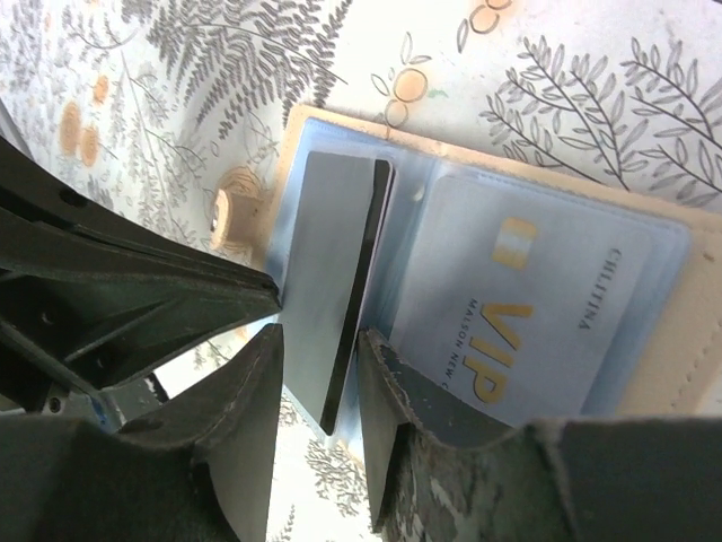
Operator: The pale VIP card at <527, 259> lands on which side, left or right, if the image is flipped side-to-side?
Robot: left
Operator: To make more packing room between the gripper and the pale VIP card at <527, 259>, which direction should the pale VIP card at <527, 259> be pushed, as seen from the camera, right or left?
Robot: right
